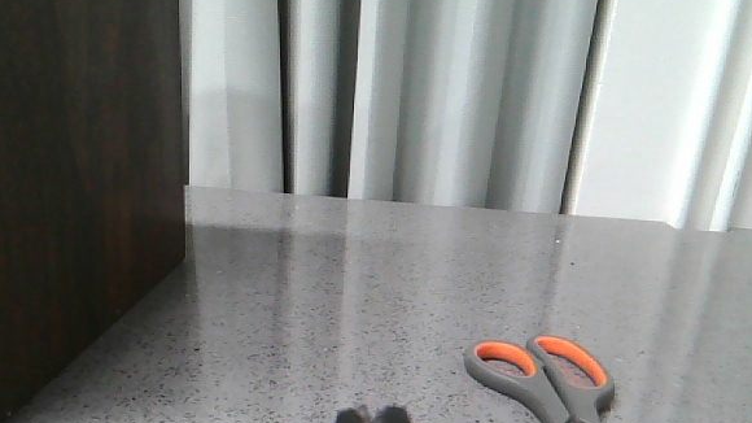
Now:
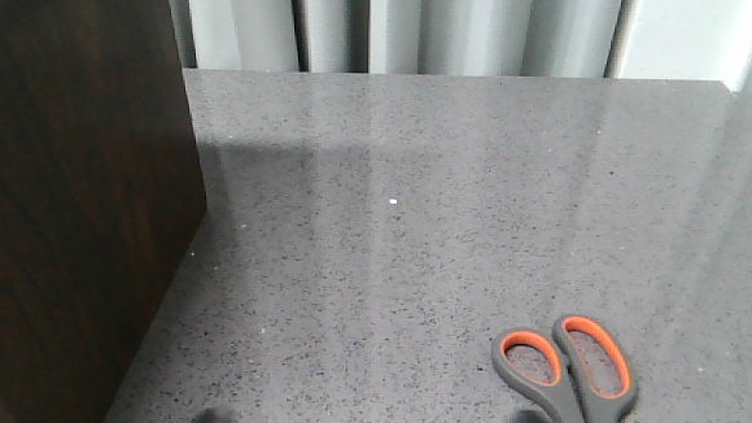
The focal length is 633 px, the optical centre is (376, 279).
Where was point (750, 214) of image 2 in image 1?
[705, 294]
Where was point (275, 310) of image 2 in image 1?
[244, 324]
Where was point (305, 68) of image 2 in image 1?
[289, 192]
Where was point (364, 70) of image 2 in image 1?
[344, 196]
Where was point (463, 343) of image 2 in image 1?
[435, 355]
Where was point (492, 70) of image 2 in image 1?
[458, 204]
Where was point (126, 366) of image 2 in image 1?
[80, 346]
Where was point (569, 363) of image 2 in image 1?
[544, 365]
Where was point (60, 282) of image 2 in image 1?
[40, 195]
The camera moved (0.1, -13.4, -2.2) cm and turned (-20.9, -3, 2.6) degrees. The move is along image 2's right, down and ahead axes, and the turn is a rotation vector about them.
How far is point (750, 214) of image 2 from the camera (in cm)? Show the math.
Match in image 1: (705, 294)
Lens distortion: small
Corrected for the turn = (705, 294) rotated by (20.9, 3, -2.6) degrees = (767, 33)
Parallax in y = 33 - 214 = -181 px
Pixels from centre = 33 - 279 = -246 px
Depth = (focal length * move down - pixels from centre * move ahead) / parallax = (633 * (-13.4) - (-246) * (-2.2)) / (-181) = (-8482.2 - 541.2) / (-181) = -9023.4 / (-181) = 49.9 cm
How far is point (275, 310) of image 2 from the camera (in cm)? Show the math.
Match in image 1: (244, 324)
Lens distortion: small
Corrected for the turn = (244, 324) rotated by (20.9, 3, -2.6) degrees = (271, 94)
Parallax in y = 94 - 310 = -216 px
Pixels from centre = 94 - 279 = -185 px
Depth = (focal length * move down - pixels from centre * move ahead) / parallax = (633 * (-13.4) - (-185) * (-2.2)) / (-216) = (-8482.2 - 407) / (-216) = -8889.2 / (-216) = 41.2 cm
